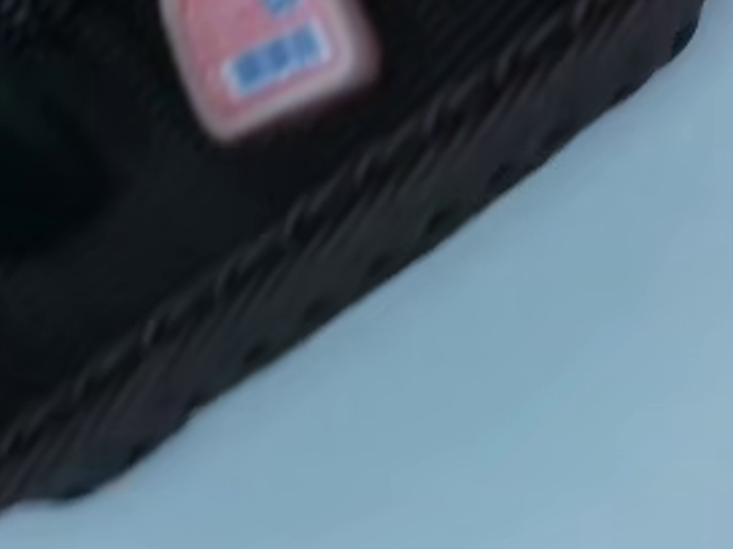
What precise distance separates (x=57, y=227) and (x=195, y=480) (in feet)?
0.277

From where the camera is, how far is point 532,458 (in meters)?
0.443

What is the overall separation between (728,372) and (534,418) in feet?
0.172

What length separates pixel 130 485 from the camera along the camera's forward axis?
47.0cm

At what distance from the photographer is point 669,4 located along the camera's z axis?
37.4cm

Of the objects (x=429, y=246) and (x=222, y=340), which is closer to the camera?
(x=222, y=340)

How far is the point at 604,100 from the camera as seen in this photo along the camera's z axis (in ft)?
1.458

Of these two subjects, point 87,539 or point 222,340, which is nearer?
point 222,340

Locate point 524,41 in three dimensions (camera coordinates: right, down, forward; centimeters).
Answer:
(3.5, -5.2, 36.4)

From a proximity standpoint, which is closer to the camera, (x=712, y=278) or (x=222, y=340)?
(x=222, y=340)

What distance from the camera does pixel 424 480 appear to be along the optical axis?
44.9 centimetres

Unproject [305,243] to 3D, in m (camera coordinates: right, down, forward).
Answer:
(-0.014, -0.007, 0.368)

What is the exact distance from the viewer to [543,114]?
1.374 ft

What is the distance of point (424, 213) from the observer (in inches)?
16.70

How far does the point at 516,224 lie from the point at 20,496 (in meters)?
0.162

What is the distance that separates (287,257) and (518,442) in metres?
0.109

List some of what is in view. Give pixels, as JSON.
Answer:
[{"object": "dark basket", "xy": [332, 281]}]

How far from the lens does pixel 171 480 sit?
46.7 cm
